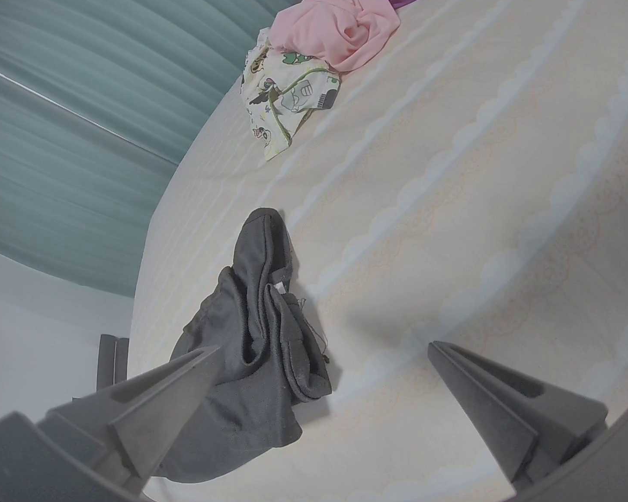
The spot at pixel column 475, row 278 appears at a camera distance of 103 mm.
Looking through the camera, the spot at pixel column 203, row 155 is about 664 mm away.
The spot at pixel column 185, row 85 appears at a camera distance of 1072 mm.
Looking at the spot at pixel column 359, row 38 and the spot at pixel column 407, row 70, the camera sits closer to the spot at pixel column 407, row 70.
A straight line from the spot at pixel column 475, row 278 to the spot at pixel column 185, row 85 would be 1677 mm long.
